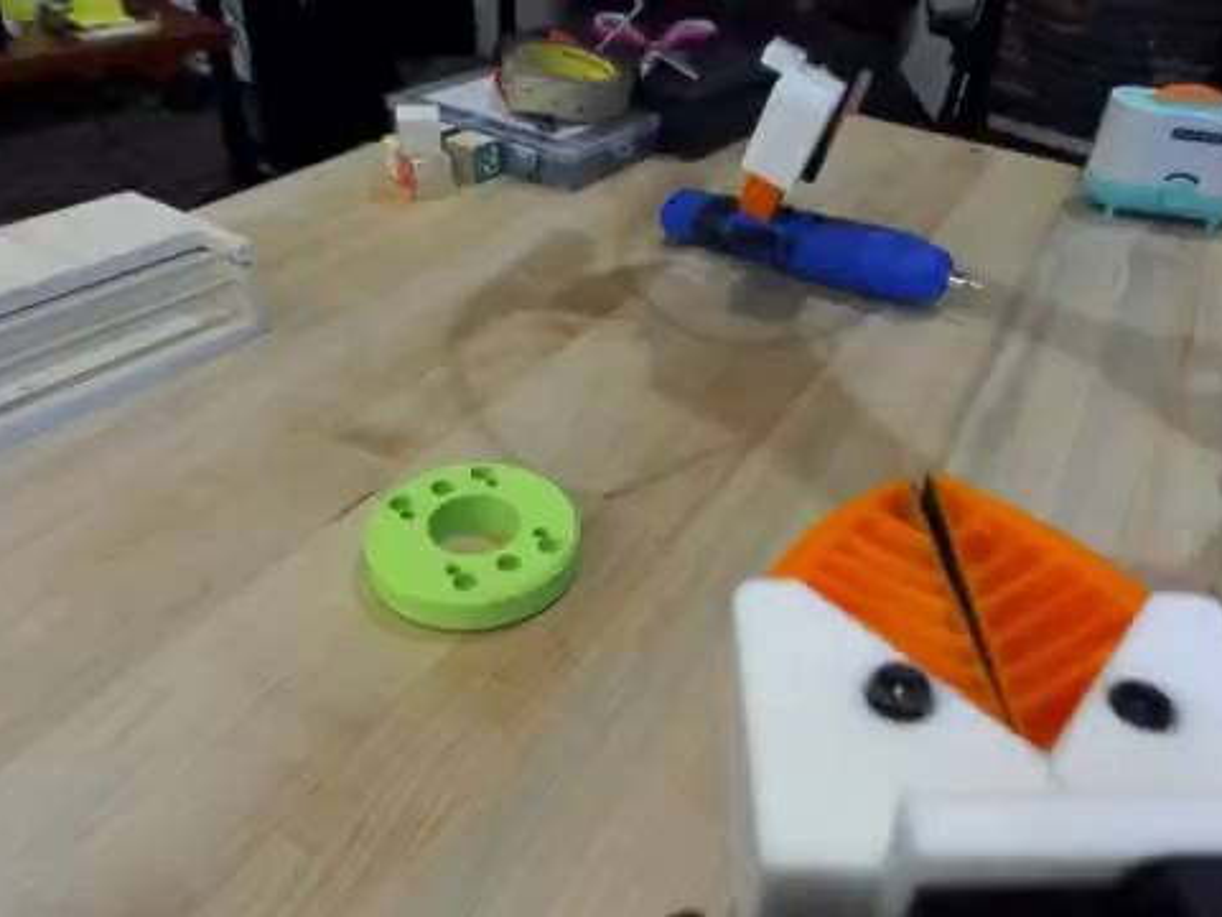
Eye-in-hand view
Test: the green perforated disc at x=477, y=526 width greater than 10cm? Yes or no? no
